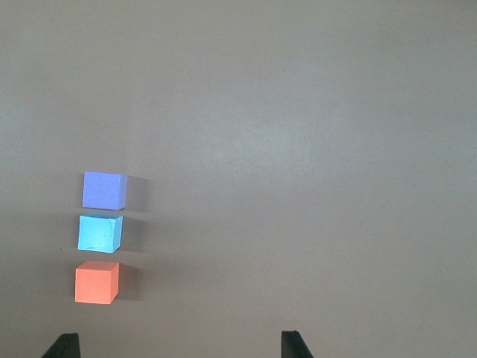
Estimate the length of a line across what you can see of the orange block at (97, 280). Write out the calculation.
Physical span ≈ 7.6 cm
Opposite edges: (97, 261), (97, 302)
Span in the image = 302 − 261 = 41 px
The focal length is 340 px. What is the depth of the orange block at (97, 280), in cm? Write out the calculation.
Depth = focal length × physical span / span in the image = 340 × 7.6 / 41 = 63.0 cm
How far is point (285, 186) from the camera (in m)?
0.63
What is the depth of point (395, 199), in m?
0.64
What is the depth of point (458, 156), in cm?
62.5
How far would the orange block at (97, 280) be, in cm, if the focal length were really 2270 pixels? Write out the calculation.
Depth = focal length × physical span / span in the image = 2270 × 7.6 / 41 = 420.8 cm
